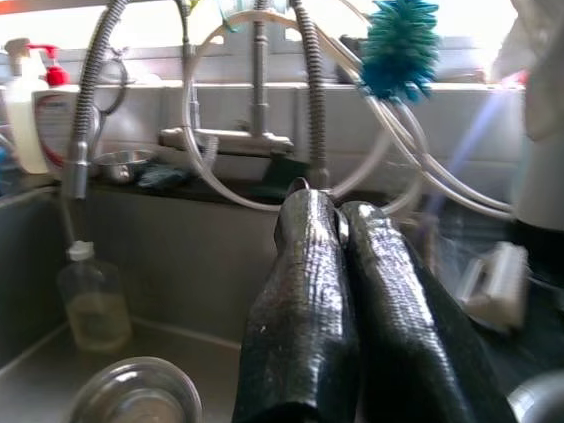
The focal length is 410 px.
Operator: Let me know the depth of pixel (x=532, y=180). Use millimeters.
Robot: About 322 mm.
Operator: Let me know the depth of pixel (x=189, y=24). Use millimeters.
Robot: About 476 mm.
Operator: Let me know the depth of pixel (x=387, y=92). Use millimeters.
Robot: About 313 mm.
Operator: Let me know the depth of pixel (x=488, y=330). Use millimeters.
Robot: About 252 mm.
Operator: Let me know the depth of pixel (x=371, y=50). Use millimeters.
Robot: About 308 mm.
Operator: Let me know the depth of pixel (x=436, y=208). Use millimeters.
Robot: About 419 mm.
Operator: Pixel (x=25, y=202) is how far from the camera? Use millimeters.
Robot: The camera is 554 mm from pixel (x=25, y=202).
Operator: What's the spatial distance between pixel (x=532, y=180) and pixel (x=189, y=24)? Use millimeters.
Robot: Just about 401 mm.
